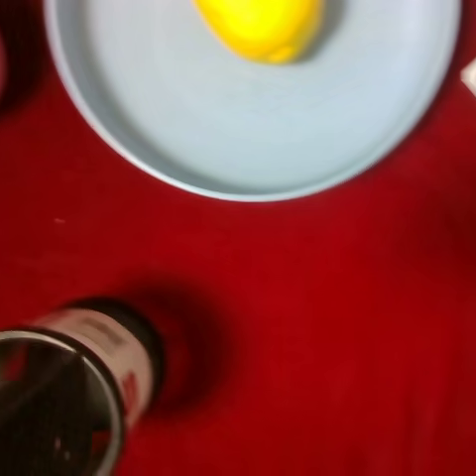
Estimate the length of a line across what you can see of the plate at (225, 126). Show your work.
True size ≈ 19.7 cm
Edges: (72, 100), (431, 100)
Apparent size = 431 − 72 = 359 px
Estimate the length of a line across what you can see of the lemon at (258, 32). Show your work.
True size ≈ 5.3 cm
Edges: (214, 32), (316, 32)
Apparent size = 316 − 214 = 102 px
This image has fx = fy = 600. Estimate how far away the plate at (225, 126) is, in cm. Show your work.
Distance from the camera = focal length × true size / apparent size = 600 × 19.7 / 359 = 32.9 cm
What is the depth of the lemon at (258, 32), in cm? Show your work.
Distance from the camera = focal length × true size / apparent size = 600 × 5.3 / 102 = 31.2 cm
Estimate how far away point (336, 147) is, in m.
0.354
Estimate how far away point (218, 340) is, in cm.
37.7
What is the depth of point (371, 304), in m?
0.376
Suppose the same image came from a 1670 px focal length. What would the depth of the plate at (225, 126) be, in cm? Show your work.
Distance from the camera = focal length × true size / apparent size = 1670 × 19.7 / 359 = 91.6 cm
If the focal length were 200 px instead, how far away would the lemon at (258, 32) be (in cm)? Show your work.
Distance from the camera = focal length × true size / apparent size = 200 × 5.3 / 102 = 10.4 cm
